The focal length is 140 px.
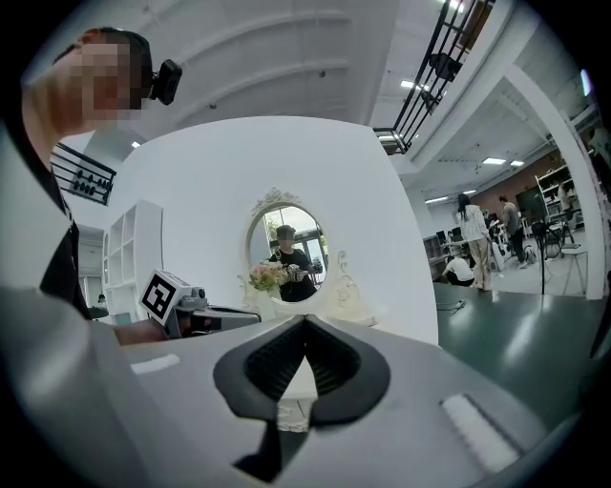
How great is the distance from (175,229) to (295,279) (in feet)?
3.265

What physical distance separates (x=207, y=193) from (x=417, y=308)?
1.587 meters

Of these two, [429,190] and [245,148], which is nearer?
[245,148]

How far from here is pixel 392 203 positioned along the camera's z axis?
79.7cm

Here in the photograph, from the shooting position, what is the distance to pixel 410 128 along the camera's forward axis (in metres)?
2.224

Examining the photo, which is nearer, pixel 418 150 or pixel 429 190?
pixel 418 150

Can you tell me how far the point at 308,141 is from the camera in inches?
35.49

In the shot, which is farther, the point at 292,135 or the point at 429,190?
the point at 429,190

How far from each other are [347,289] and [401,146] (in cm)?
371.2

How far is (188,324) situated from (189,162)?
4.744 feet

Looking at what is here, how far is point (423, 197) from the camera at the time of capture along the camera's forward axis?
358.1 centimetres

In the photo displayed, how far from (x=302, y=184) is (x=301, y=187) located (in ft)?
0.070

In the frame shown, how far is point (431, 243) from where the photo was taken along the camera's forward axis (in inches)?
126.12

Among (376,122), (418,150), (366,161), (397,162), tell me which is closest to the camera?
(366,161)

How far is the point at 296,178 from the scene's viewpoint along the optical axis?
855 mm

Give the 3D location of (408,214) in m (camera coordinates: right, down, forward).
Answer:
(0.639, -0.176, 0.781)

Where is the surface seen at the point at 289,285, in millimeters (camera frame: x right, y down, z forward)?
(-92, 245, 808)

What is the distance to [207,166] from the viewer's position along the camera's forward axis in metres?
0.943

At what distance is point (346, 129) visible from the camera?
0.912 m

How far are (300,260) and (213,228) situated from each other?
23.99 inches

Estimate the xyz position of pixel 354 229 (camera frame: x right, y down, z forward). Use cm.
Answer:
(27.6, -7.8, 78.5)

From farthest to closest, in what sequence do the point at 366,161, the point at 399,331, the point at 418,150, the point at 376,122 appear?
the point at 376,122, the point at 418,150, the point at 366,161, the point at 399,331

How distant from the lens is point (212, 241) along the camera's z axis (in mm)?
838
